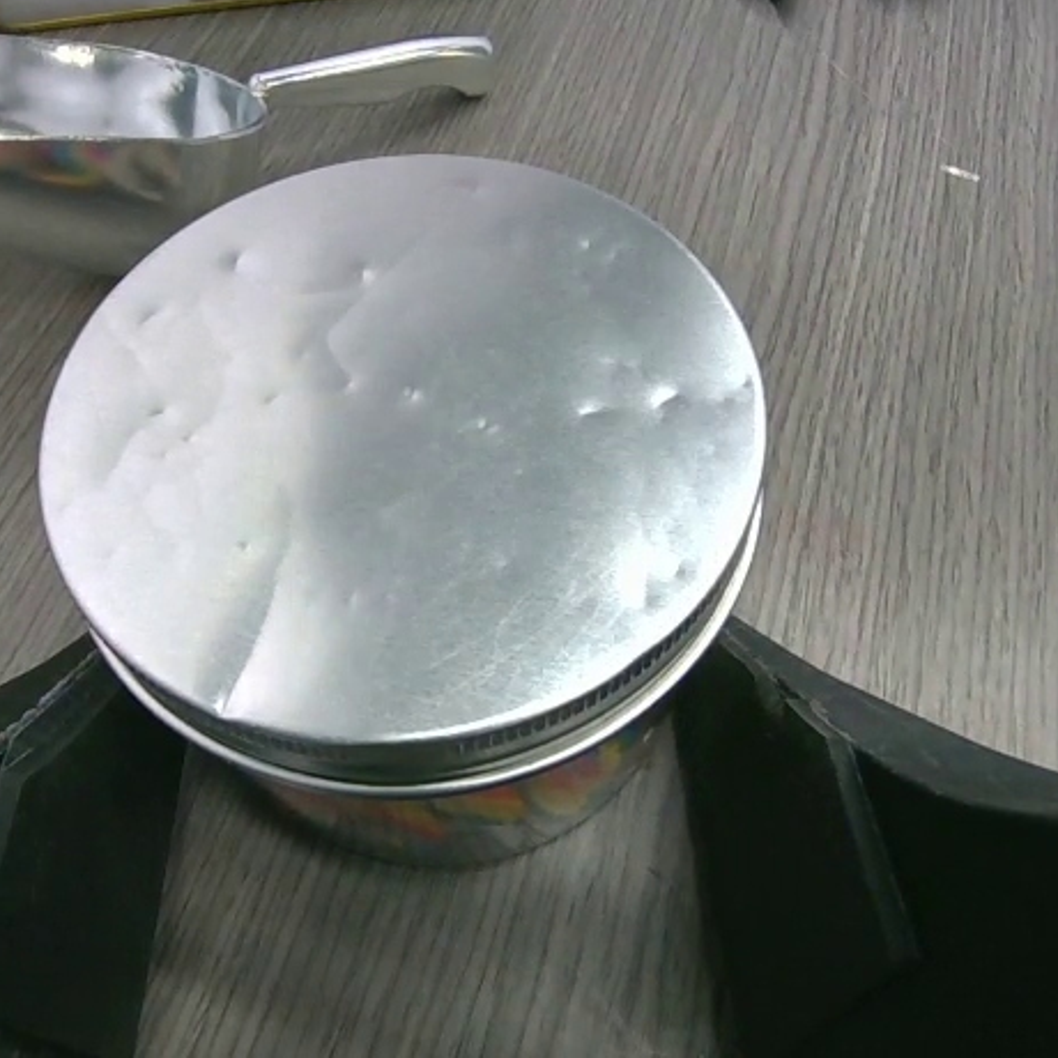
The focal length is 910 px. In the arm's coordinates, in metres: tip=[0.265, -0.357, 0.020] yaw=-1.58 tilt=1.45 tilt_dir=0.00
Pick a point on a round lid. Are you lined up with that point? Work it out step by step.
Round lid: at (403, 458)
Going straight down, the gripper lands at: (439, 621)
Error right in the picture ≈ 0.001 m
Error up in the picture ≈ -0.009 m (measured in the arm's xy plane; from this camera angle, the point appears above the landing spot)
Picture right, in the arm's axes = (cos(yaw), sin(yaw)) = (cos(-1.58), sin(-1.58)) = (-0.009, -1.000)
Picture up, in the arm's axes = (-sin(yaw), cos(yaw)) = (1.000, -0.009)
Move = error right × picture right + error up × picture up = 0.001 × (-0.009, -1.000) + (-0.009) × (1.000, -0.009) = (-0.009, -0.001) m
New position = tip + move = (0.265, -0.357) + (-0.009, -0.001) = (0.256, -0.358) m
Length of the move = √((-0.009)² + (-0.001)²) = 0.009 m
Lined up (within 0.02 m)? 0.009 < 0.02, so yes
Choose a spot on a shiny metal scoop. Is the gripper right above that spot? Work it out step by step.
Shiny metal scoop: at (72, 155)
Going straight down, the gripper lands at: (439, 621)
Error right in the picture ≈ -0.061 m
Error up in the picture ≈ 0.072 m
Picture right, in the arm's axes = (cos(yaw), sin(yaw)) = (cos(-1.58), sin(-1.58)) = (-0.009, -1.000)
Picture up, in the arm's axes = (-sin(yaw), cos(yaw)) = (1.000, -0.009)
Move = error right × picture right + error up × picture up = -0.061 × (-0.009, -1.000) + 0.072 × (1.000, -0.009) = (0.073, 0.060) m
New position = tip + move = (0.265, -0.357) + (0.073, 0.060) = (0.338, -0.297) m
Length of the move = √(0.073² + 0.060²) = 0.094 m
Lined up (within 0.02 m)? 0.094 ≥ 0.02, so no
